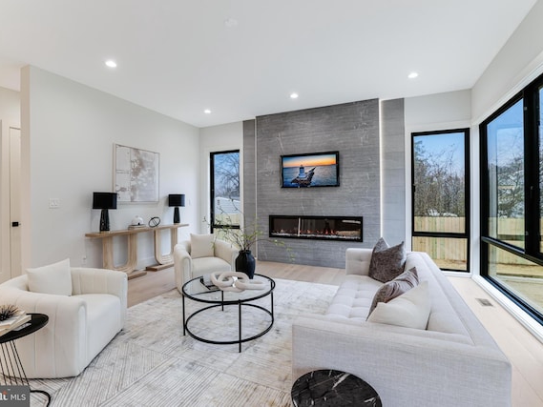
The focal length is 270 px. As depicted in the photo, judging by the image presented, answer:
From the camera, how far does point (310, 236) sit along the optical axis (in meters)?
5.27

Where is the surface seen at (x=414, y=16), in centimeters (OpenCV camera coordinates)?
(137, -179, 263)

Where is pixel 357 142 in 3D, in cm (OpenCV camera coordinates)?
(154, -109, 490)

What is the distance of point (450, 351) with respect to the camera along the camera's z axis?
1.17 m

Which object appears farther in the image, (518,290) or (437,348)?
(518,290)

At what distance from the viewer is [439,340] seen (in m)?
1.23

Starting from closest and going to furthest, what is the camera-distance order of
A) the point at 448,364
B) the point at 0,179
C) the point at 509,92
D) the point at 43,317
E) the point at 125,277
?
the point at 448,364 → the point at 43,317 → the point at 125,277 → the point at 509,92 → the point at 0,179

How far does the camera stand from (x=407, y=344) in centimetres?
123

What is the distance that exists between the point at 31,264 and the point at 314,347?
387 centimetres

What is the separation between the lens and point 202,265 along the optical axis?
3.67m

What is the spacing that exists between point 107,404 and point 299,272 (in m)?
3.46

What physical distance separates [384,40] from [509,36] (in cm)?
132

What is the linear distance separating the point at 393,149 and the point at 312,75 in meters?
1.99

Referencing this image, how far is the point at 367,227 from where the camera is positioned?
4816mm

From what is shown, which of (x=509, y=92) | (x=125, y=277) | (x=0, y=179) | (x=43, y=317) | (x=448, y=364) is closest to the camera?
(x=448, y=364)

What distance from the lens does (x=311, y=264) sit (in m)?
5.22

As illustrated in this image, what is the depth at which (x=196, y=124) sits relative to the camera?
637cm

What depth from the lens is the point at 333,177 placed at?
5.05m

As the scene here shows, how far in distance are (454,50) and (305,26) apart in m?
1.87

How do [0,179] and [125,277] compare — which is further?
[0,179]

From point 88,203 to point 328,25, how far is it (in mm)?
4092

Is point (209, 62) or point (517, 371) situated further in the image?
point (209, 62)

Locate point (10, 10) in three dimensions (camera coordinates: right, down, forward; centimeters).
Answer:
(-237, -176, 247)
